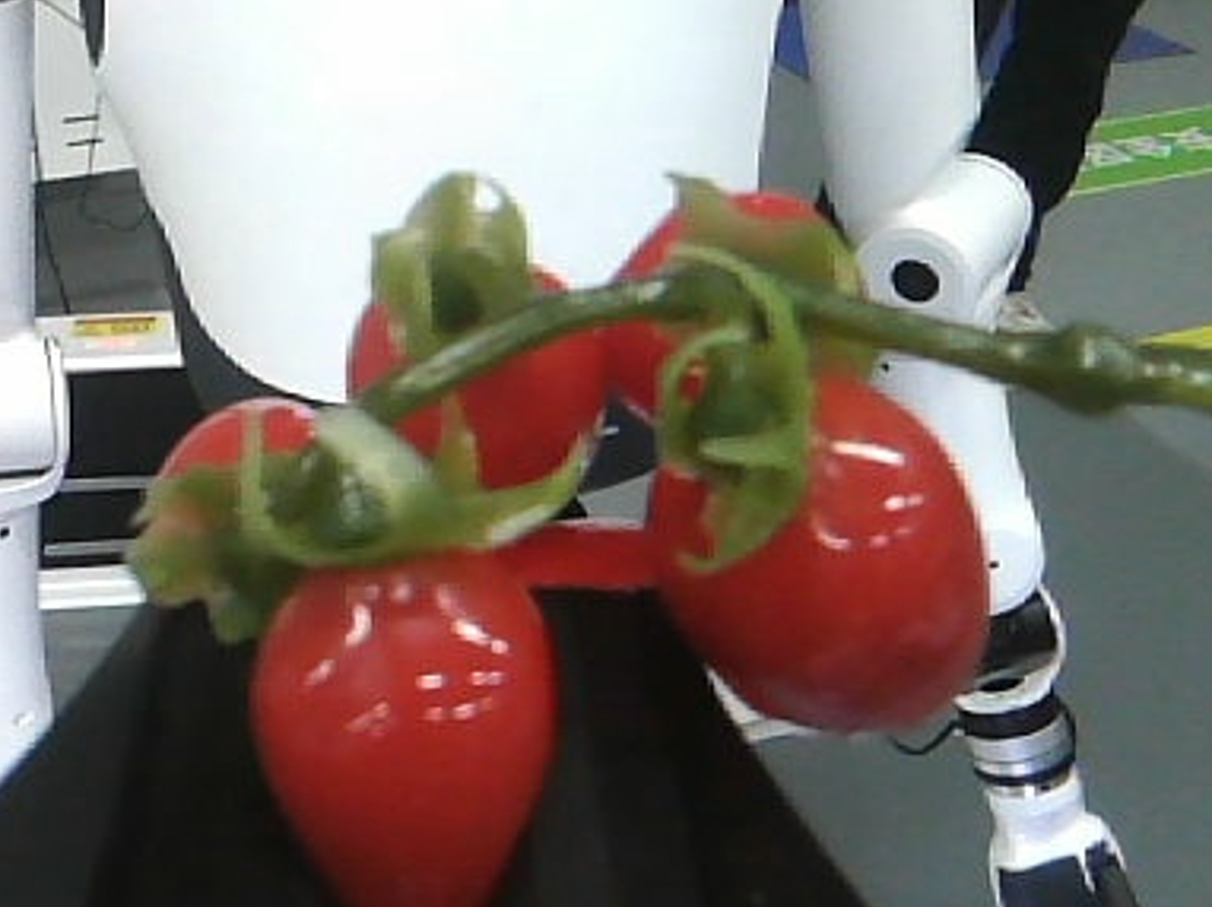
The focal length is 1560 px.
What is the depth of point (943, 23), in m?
0.78
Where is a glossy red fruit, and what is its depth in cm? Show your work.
Location: (401, 680)
Edges: (264, 767), (544, 767)
Span in pixels = 544 - 264 = 280 px
Real span ~ 1.6 cm
Depth = focal length * real span / span in pixels = 1560 * 1.6 / 280 = 8.9 cm
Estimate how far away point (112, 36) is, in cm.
64.2
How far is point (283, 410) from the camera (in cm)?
10.1
